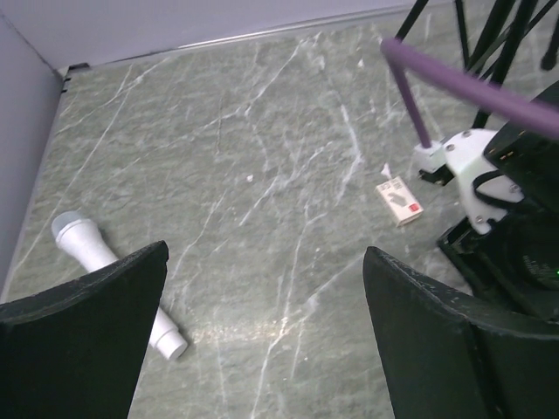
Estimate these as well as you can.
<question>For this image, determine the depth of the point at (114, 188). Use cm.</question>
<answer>48.6</answer>
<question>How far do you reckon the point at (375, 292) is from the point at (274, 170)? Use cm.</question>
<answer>34.3</answer>
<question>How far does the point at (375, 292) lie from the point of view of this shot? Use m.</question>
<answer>0.130</answer>
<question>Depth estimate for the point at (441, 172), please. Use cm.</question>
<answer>26.8</answer>
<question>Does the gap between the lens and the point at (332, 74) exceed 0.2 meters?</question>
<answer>Yep</answer>
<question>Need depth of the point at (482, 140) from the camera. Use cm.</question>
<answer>25.2</answer>
